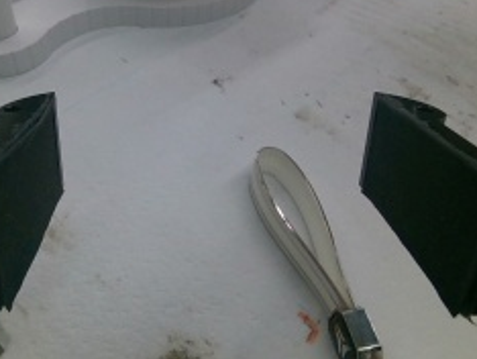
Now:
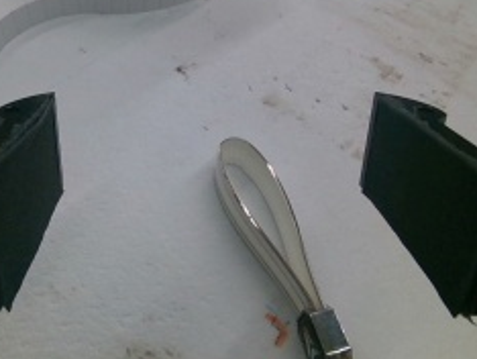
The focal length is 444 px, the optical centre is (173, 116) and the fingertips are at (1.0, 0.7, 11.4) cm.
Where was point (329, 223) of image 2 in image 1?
[359, 231]
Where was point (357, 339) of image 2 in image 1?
[386, 340]
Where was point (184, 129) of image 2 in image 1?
[221, 138]
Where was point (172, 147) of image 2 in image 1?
[209, 154]
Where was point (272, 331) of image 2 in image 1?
[304, 328]
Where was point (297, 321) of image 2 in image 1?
[328, 320]
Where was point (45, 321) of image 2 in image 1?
[93, 307]
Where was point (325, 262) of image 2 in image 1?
[357, 266]
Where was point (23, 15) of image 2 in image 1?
[69, 25]
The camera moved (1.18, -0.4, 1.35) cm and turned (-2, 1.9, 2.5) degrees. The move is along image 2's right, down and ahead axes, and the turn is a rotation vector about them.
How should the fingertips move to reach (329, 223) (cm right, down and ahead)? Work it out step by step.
In image 1: (359, 231)
Lens distortion: small
With the camera's turn undone = (359, 231) rotated by (2, -1.9, -2.5) degrees = (345, 206)
Shift in y = 206 - 223 = -17 px
Pixels from centre = 206 - 116 = 90 px
Depth = (focal length * move down - pixels from centre * move ahead) / shift = (444 * (-0.4) - 90 * 1.35) / (-17) = (-177.6 - 121.5) / (-17) = -299.1 / (-17) = 17.6 cm
Right of the camera = (x - centre x) * depth / focal length = (329 - 173) * 17.6 / 444 = 6.2 cm
Down from the camera = (y - centre y) * depth / focal length = (223 - 116) * 17.6 / 444 = 4.2 cm
From the fingertips = (right, down, depth) - fingertips = (6.2, 4.2, 17.6) - (1.0, 0.7, 11.4) = (5.2, 3.5, 6.2) cm
If I closed now, would that point be between the fingertips? no
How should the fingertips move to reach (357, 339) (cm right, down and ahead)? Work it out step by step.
In image 1: (386, 340)
Lens distortion: small
With the camera's turn undone = (386, 340) rotated by (2, -1.9, -2.5) degrees = (374, 309)
Shift in y = 309 - 339 = -30 px
Pixels from centre = 309 - 116 = 193 px
Depth = (focal length * move down - pixels from centre * move ahead) / shift = (444 * (-0.4) - 193 * 1.35) / (-30) = (-177.6 - 260.55) / (-30) = -438.15 / (-30) = 14.6 cm
Right of the camera = (x - centre x) * depth / focal length = (357 - 173) * 14.6 / 444 = 6.1 cm
Down from the camera = (y - centre y) * depth / focal length = (339 - 116) * 14.6 / 444 = 7.3 cm
From the fingertips = (right, down, depth) - fingertips = (6.1, 7.3, 14.6) - (1.0, 0.7, 11.4) = (5.1, 6.6, 3.2) cm
If I closed now, would that point be between the fingertips? no
